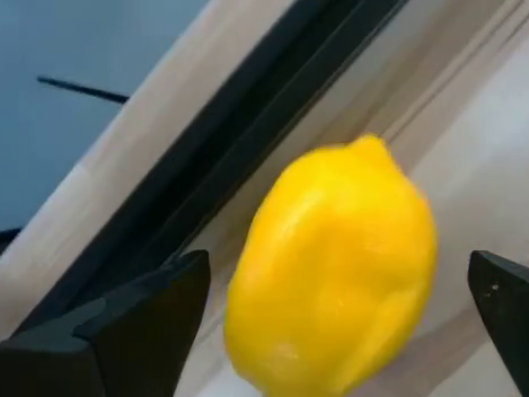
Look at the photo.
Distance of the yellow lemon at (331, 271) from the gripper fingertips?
approximately 1.3 in
